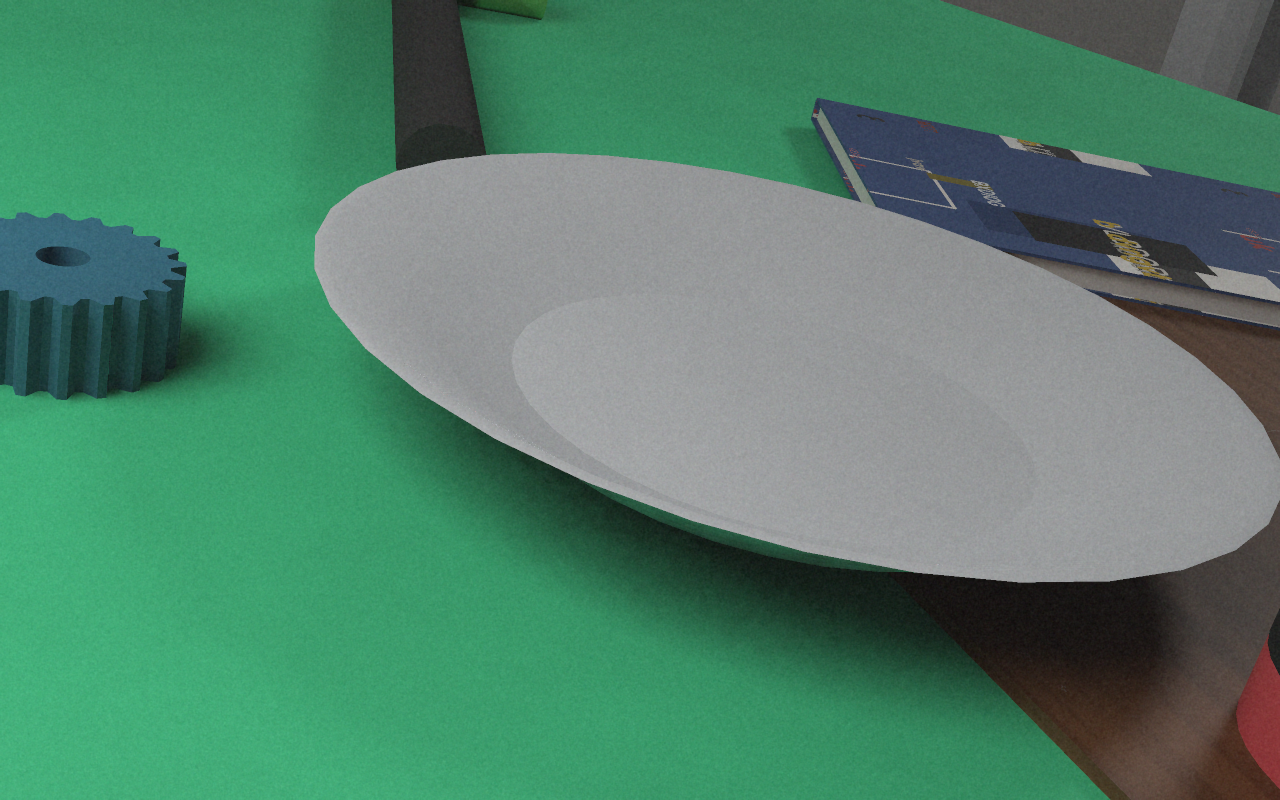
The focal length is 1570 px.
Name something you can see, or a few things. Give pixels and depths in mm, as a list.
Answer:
- plate [797,369]: 364 mm

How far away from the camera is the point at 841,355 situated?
0.378 metres

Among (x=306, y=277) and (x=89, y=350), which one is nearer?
(x=89, y=350)

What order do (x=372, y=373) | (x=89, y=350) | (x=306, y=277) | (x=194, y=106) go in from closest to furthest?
1. (x=89, y=350)
2. (x=372, y=373)
3. (x=306, y=277)
4. (x=194, y=106)

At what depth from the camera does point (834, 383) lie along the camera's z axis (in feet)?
1.185

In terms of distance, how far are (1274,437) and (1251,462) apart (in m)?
0.092

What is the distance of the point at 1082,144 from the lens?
69.2 cm

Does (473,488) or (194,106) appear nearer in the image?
(473,488)

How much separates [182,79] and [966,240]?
0.249 m

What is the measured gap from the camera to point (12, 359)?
0.290m

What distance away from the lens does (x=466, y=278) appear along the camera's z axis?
13.91 inches

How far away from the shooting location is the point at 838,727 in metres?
0.250

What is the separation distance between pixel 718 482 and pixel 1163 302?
0.783ft

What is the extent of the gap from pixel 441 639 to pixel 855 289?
0.631 ft

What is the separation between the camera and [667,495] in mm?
294

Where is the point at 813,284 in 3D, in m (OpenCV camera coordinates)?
(0.045, -0.030, 0.406)

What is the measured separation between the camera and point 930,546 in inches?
11.67

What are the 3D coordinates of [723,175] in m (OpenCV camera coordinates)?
(0.023, -0.061, 0.423)
